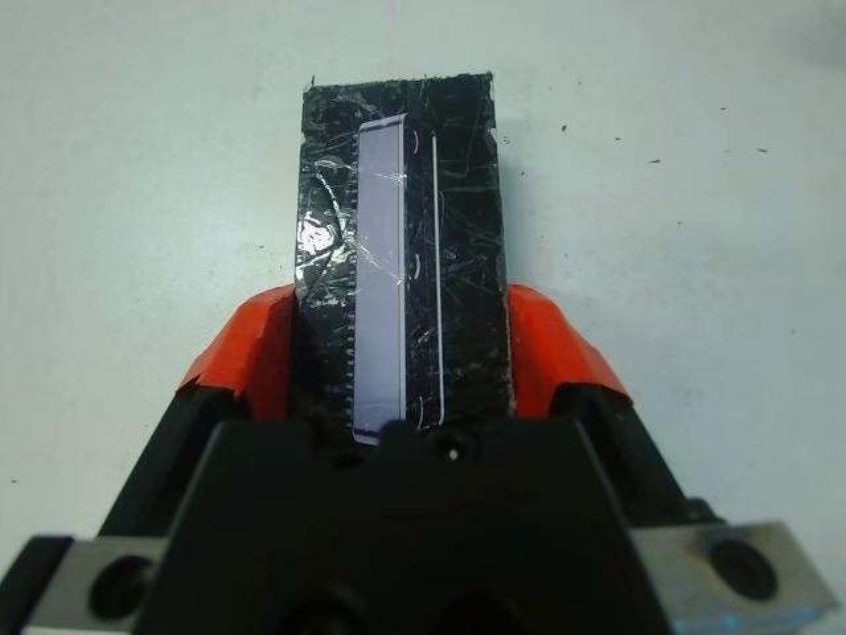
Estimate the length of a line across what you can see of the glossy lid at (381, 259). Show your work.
Real size ≈ 6.2 cm
Opposite edges: (296, 265), (504, 252)
Size in pixels = √((504 - 296)² + (265 - 252)²) = 208 px
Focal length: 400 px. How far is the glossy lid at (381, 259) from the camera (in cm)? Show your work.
Depth = focal length × real size / size in pixels = 400 × 6.2 / 208 = 11.9 cm
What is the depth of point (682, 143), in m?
0.157
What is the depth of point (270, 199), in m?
0.171
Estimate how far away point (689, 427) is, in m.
0.131
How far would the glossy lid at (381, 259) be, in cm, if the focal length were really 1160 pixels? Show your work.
Depth = focal length × real size / size in pixels = 1160 × 6.2 / 208 = 34.6 cm
